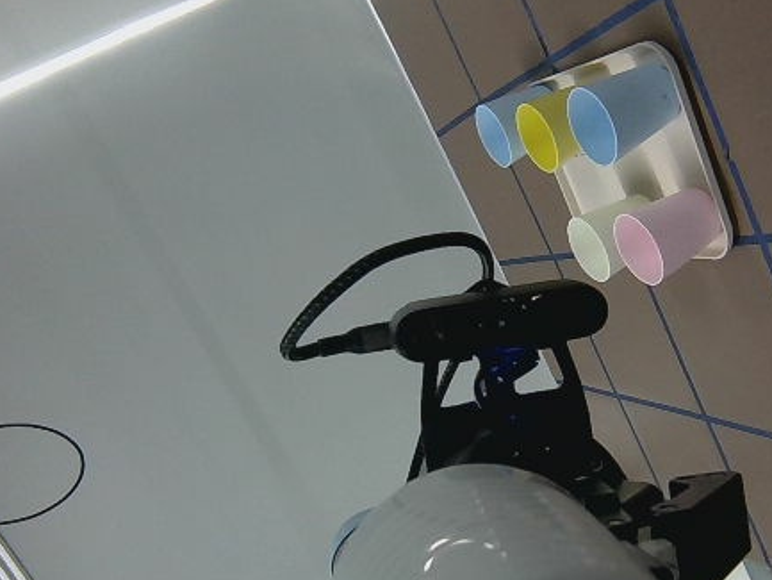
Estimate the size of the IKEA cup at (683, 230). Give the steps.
True size ≈ 10.4 cm
Edges: (620, 257), (719, 215)
Size in the image = √((719 − 620)² + (257 − 215)²) = 108 px
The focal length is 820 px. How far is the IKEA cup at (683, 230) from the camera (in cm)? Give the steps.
Distance = focal length × true size / size in the image = 820 × 10.4 / 108 = 79.0 cm
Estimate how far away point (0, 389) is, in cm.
152.6
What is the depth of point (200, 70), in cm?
154.5
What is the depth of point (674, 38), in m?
0.728
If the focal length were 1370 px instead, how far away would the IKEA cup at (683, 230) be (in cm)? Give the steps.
Distance = focal length × true size / size in the image = 1370 × 10.4 / 108 = 131.9 cm
